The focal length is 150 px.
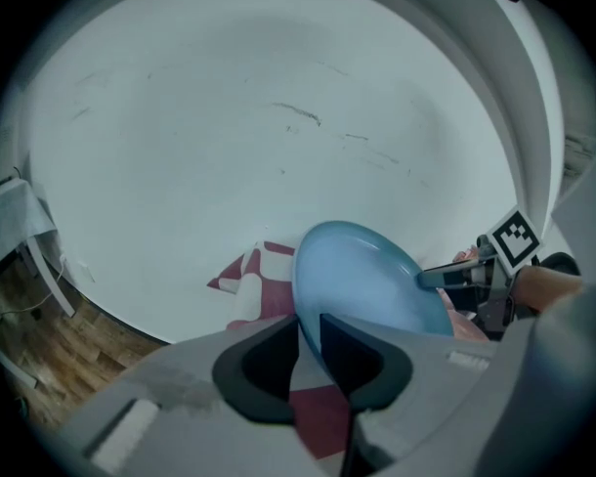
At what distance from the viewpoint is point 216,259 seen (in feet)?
0.989

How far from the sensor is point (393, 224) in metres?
0.291

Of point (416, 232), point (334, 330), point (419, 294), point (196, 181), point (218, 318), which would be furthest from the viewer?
point (218, 318)

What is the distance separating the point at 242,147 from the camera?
0.689ft

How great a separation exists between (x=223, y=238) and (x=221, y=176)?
0.119 m

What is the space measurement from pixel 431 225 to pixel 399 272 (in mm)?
249

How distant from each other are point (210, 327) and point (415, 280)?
583 millimetres

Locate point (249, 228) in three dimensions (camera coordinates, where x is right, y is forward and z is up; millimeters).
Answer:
(-93, 276, 20)

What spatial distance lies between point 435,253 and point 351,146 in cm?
40.7

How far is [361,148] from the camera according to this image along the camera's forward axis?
21.9 cm

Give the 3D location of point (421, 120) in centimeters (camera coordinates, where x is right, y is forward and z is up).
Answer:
(24.2, 18.8, 23.4)

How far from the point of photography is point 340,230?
0.162m

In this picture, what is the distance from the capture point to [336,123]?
0.200 m

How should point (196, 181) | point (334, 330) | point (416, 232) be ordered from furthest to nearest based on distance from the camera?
point (416, 232) → point (196, 181) → point (334, 330)

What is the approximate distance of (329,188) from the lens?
251mm

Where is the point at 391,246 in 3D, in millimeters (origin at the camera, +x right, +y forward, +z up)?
(130, 184, -12)

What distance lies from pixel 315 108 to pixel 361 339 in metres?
0.286

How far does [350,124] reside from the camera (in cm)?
20.1

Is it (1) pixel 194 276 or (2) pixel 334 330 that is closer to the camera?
(2) pixel 334 330

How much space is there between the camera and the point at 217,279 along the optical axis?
0.323 m

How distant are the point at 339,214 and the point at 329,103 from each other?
0.197 meters

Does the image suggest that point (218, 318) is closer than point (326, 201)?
No
